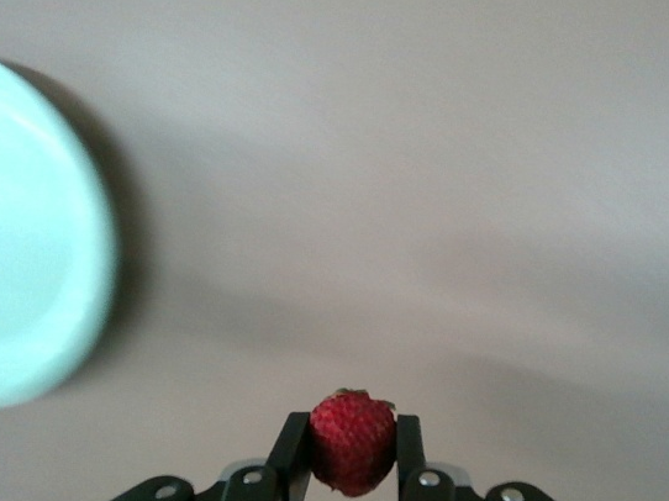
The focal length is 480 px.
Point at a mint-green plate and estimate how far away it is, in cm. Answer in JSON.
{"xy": [51, 252], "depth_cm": 27.0}
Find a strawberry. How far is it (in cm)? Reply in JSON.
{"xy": [352, 425], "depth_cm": 14.4}
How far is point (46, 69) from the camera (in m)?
0.257
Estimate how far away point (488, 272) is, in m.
0.258
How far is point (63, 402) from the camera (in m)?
0.295
